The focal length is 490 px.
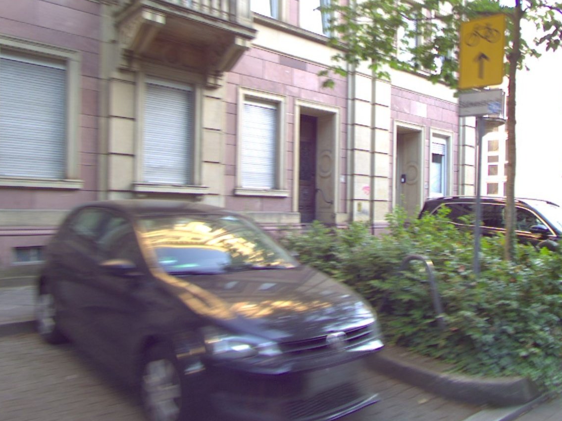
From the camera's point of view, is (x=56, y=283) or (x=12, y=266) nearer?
(x=56, y=283)

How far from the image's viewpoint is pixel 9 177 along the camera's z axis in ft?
23.7

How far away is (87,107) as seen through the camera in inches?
316

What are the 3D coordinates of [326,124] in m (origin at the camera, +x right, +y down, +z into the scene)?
(1.12, -2.05, 12.22)

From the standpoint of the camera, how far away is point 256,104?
413 inches

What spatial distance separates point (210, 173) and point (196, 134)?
76cm

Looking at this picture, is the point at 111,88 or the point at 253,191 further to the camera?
the point at 253,191

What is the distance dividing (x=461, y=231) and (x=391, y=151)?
6.91 meters

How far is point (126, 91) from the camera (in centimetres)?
832

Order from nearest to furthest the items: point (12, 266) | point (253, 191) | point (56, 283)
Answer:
1. point (56, 283)
2. point (12, 266)
3. point (253, 191)

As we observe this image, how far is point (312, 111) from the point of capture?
12132 millimetres

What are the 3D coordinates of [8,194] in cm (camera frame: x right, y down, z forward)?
(-407, -24, 728)

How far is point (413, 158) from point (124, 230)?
1197 cm

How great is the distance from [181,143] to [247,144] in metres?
1.68

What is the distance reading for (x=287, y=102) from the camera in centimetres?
1087

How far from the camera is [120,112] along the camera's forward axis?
8221mm

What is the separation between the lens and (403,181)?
14.9m

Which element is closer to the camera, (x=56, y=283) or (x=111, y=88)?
(x=56, y=283)

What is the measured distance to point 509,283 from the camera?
5345 millimetres

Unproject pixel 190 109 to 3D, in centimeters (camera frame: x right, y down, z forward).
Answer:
(-171, -185, 925)

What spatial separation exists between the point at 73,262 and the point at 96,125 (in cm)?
435

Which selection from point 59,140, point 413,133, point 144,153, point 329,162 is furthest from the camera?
point 413,133

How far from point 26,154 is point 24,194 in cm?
63
